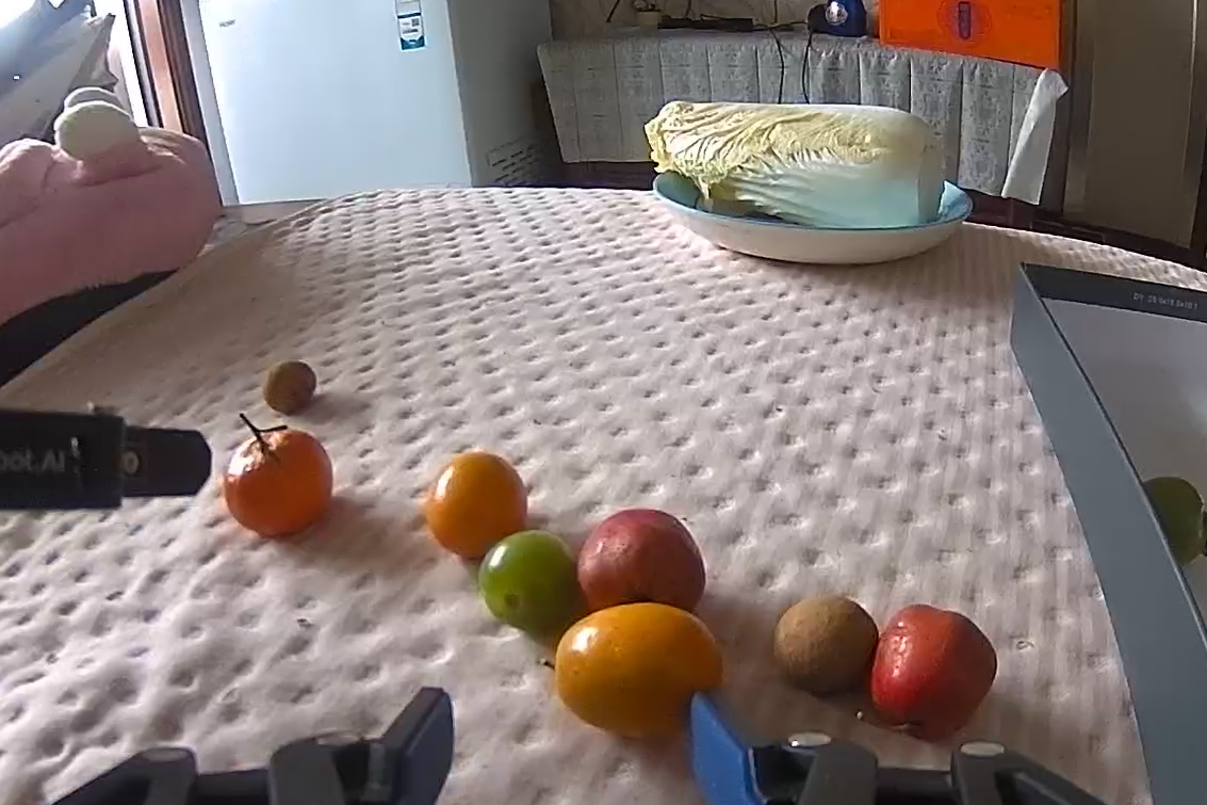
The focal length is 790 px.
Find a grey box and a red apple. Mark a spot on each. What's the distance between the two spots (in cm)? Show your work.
Grey box: pixel (1123, 541), depth ≈ 18.5 cm
Red apple: pixel (640, 562), depth ≈ 19.8 cm
Difference across the image ≈ 13.9 cm
Depth difference = 19.8 - 18.5 = 1.3 cm
Distance = sqrt(difference across the image^2 + depth difference^2) = sqrt(13.9^2 + 1.3^2) = 14.0 cm
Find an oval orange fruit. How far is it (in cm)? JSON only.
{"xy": [637, 667], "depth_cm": 17.1}
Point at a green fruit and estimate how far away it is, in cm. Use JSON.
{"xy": [1181, 515], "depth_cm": 18.9}
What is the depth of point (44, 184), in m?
0.447
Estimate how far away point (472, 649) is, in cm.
21.6
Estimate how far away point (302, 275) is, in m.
0.497
